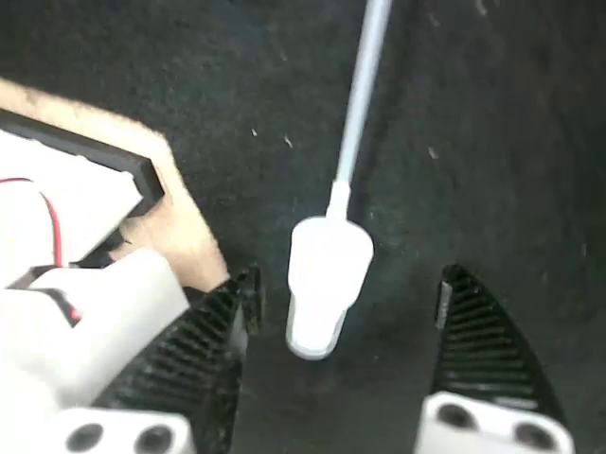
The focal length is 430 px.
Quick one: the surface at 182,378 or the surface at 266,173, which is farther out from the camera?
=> surface at 266,173
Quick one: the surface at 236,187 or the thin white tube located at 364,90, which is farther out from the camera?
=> surface at 236,187
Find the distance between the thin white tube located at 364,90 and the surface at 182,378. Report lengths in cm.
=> 8.1
